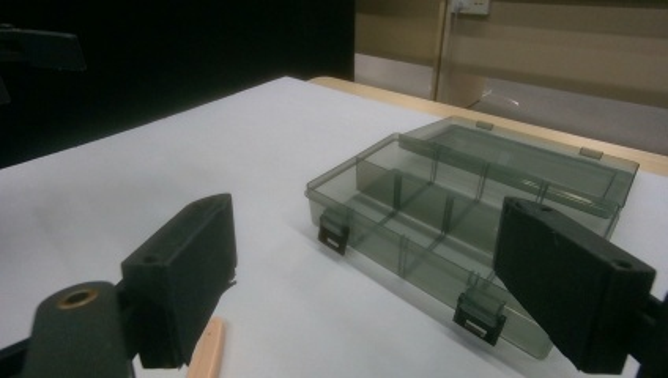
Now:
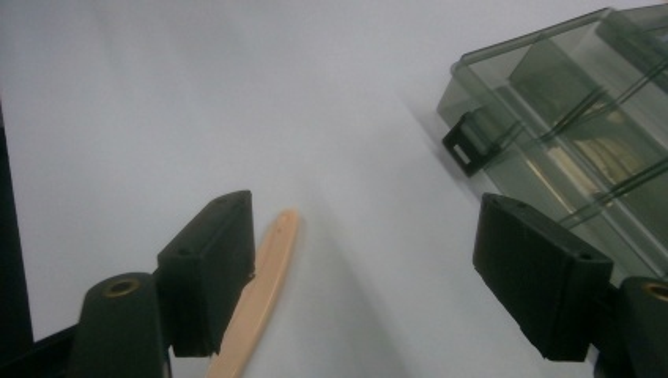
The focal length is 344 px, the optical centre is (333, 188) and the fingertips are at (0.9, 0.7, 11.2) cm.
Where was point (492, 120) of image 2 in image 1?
[334, 212]
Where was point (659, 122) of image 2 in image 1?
[459, 183]
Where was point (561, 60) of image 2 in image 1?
[384, 170]
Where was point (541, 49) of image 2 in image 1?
[364, 167]
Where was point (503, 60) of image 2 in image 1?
[342, 179]
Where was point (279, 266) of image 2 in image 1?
[212, 357]
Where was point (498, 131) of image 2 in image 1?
[341, 217]
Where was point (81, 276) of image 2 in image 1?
out of view
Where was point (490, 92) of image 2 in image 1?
[336, 201]
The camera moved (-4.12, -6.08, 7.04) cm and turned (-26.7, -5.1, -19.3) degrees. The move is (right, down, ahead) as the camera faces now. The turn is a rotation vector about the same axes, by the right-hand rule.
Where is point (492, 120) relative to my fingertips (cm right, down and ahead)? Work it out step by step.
Same point in image 1: (334, 212)
Lens distortion: small
Corrected for the turn = (334, 212) rotated by (26.7, 5.1, 19.3) degrees = (386, 51)
Parallax in x = 386 - 492 = -106 px
Pixels from centre = 386 - 333 = 53 px
Depth = (focal length * move right - pixels from centre * move ahead) / parallax = (344 * (-4.12) - 53 * 7.04) / (-106) = (-1417.28 - 373.12) / (-106) = -1790.4 / (-106) = 16.9 cm
Right of the camera = (x - centre x) * depth / focal length = (492 - 333) * 16.9 / 344 = 7.8 cm
Down from the camera = (y - centre y) * depth / focal length = (120 - 188) * 16.9 / 344 = -3.3 cm
Offset = (right, down, depth) - fingertips = (7.8, -3.3, 16.9) - (0.9, 0.7, 11.2) = (6.9, -4.0, 5.7) cm
If I closed now, would that point be between the fingertips? no
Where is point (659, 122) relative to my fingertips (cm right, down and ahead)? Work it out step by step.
Same point in image 1: (459, 183)
Lens distortion: small
Corrected for the turn = (459, 183) rotated by (26.7, 5.1, 19.3) degrees = (532, 65)
Parallax in x = 532 - 659 = -127 px
Pixels from centre = 532 - 333 = 199 px
Depth = (focal length * move right - pixels from centre * move ahead) / parallax = (344 * (-4.12) - 199 * 7.04) / (-127) = (-1417.28 - 1400.96) / (-127) = -2818.24 / (-127) = 22.2 cm
Right of the camera: about 21.2 cm
Down from the camera: about -4.4 cm
Offset = (right, down, depth) - fingertips = (21.2, -4.4, 22.2) - (0.9, 0.7, 11.2) = (20.3, -5.1, 11.0) cm
If I closed now, would that point be between the fingertips? no
